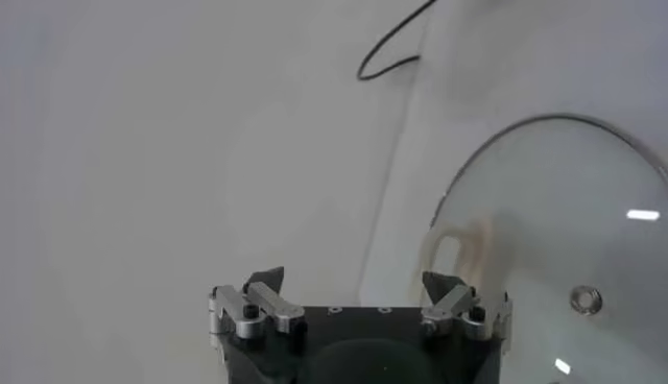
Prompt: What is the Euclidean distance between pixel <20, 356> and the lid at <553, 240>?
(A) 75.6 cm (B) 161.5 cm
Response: A

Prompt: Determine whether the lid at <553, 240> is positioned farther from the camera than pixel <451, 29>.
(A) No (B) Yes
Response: A

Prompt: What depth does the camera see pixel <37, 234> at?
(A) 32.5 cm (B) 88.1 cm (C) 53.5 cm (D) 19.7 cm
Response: C

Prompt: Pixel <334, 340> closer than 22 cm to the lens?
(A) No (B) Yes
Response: B

